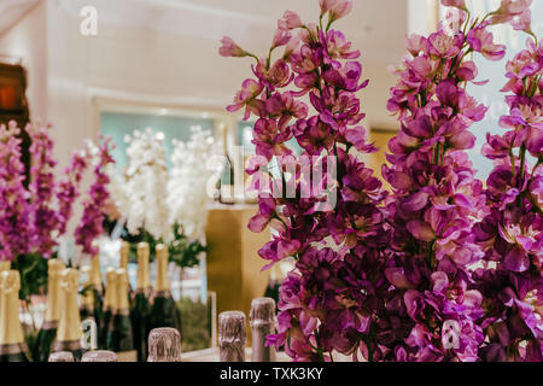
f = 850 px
How far is the magenta blossom at pixel x=95, y=202 from where the picture was taken? No need to be exact.
Roughly 1.9 metres.
So how far away from us is the champagne bottle at pixel x=141, y=303 in this picture? No need to be exact.
It's 1.9 metres away.
How far would I have to move to get from the champagne bottle at pixel x=141, y=303 to point x=443, y=240 in a straight line? No need to be exact.
I'd say 0.9 metres.
What's the range from the camera to point x=228, y=211? No need to be exact.
It's roughly 1.8 metres from the lens.
Compare the depth of point x=187, y=171 and point x=541, y=180; which is closer to the camera?
That's point x=541, y=180.
how far between point x=228, y=211 and the purple flower cluster at pixel x=42, y=189
No need to be exact.
0.4 metres or so.
